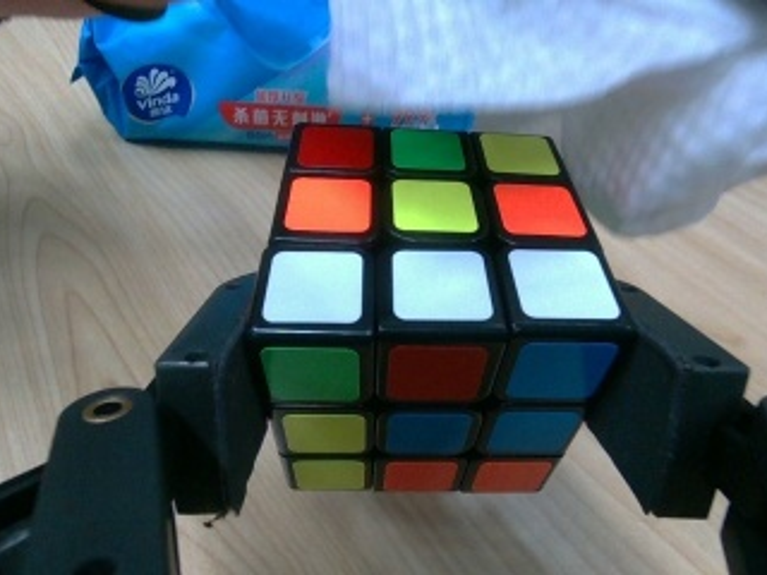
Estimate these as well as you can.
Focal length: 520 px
In relation to the blue wipes pack, is the puzzle cube at x=439, y=331 right or left in the image? right
Picture-wise, is the puzzle cube at x=439, y=331 up or down from the blue wipes pack? down
Would the puzzle cube at x=439, y=331 turn out too wide for fingers spreading to 0.9 inches? yep
would the blue wipes pack travel farther from the camera or closer to it on its way to the puzzle cube at x=439, y=331? closer
